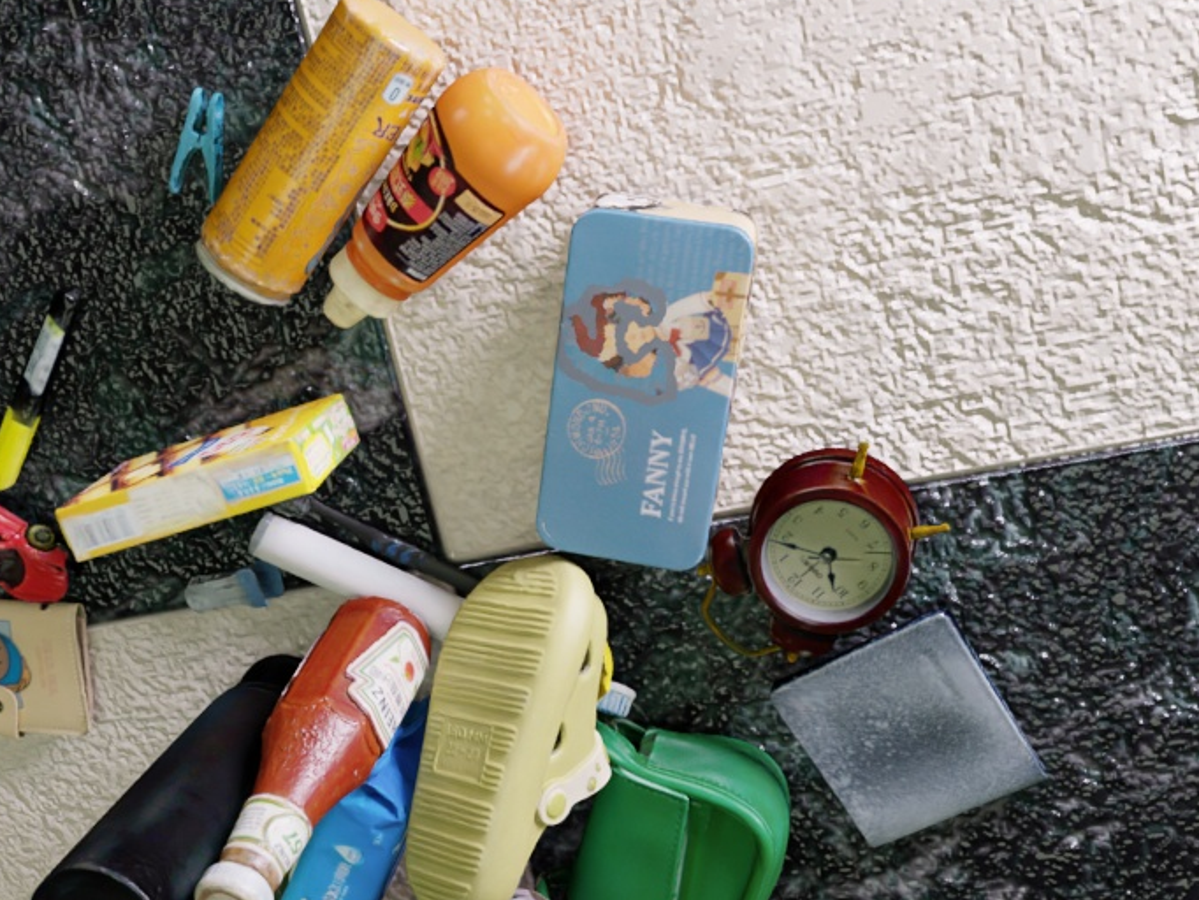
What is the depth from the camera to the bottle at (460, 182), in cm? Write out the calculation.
Edges: (537, 91), (332, 324)
Actual size across the view ≈ 14.9 cm
Apparent size = √((537 − 332)² + (324 − 91)²) = 310 px
Focal length ≈ 1610 px
Depth = focal length × actual size ÷ apparent size = 1610 × 14.9 ÷ 310 = 77.4 cm
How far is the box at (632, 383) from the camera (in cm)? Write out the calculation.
Edges: (669, 203), (617, 561)
Actual size across the view ≈ 17.5 cm
Apparent size = √((669 − 617)² + (561 − 203)²) = 362 px
Depth = focal length × actual size ÷ apparent size = 1610 × 17.5 ÷ 362 = 77.8 cm
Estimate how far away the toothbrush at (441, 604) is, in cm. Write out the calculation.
Edges: (254, 529), (634, 699)
Actual size across the view ≈ 22.2 cm
Apparent size = √((634 − 254)² + (699 − 529)²) = 416 px
Depth = focal length × actual size ÷ apparent size = 1610 × 22.2 ÷ 416 = 85.9 cm
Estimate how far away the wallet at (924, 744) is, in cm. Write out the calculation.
Edges: (822, 776), (996, 690)
Actual size across the view ≈ 9.8 cm
Apparent size = √((996 − 822)² + (776 − 690)²) = 194 px
Depth = focal length × actual size ÷ apparent size = 1610 × 9.8 ÷ 194 = 81.3 cm
